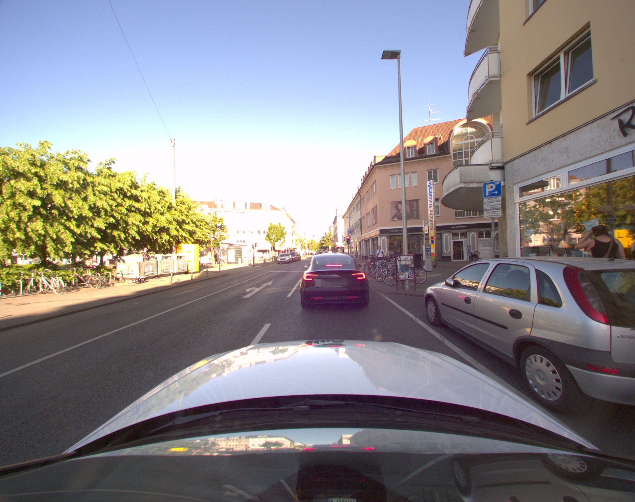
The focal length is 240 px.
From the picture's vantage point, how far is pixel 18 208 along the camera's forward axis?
9.66 metres

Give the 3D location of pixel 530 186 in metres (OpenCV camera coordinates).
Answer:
(7.18, -2.14, 8.18)

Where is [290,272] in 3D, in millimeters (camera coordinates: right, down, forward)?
(-2341, 1673, 17673)

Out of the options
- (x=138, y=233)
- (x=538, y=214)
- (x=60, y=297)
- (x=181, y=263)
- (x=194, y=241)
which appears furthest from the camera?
(x=194, y=241)

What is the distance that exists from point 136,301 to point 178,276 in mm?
9055

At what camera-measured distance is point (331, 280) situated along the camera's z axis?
19.1 ft

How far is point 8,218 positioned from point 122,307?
6448mm

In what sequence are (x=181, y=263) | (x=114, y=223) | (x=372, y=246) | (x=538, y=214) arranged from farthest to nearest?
1. (x=372, y=246)
2. (x=181, y=263)
3. (x=114, y=223)
4. (x=538, y=214)

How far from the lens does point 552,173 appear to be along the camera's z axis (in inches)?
270

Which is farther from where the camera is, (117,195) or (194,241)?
(194,241)

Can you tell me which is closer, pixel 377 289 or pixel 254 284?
pixel 377 289

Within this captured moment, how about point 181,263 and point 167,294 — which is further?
point 181,263

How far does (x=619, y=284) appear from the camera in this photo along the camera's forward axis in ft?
7.03

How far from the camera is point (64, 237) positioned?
10836mm

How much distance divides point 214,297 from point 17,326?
4604mm

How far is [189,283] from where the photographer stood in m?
13.8

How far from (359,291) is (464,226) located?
23.1 metres

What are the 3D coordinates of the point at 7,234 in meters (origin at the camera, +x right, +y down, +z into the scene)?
(-12.87, -0.60, 9.72)

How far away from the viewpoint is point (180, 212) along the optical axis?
2042 cm

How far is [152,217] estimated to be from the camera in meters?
16.2

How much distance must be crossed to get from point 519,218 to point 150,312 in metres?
11.9

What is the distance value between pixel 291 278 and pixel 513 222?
1035cm

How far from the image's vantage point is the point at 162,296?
9.56 m
